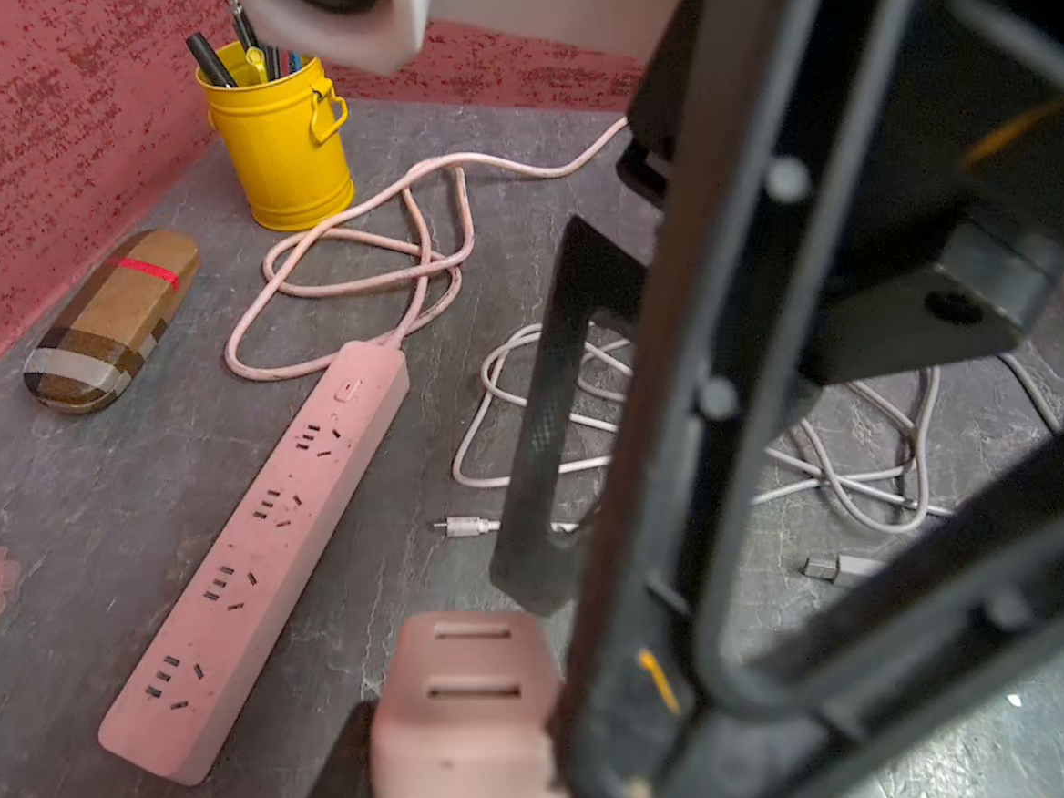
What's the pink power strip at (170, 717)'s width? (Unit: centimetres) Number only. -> 4.9
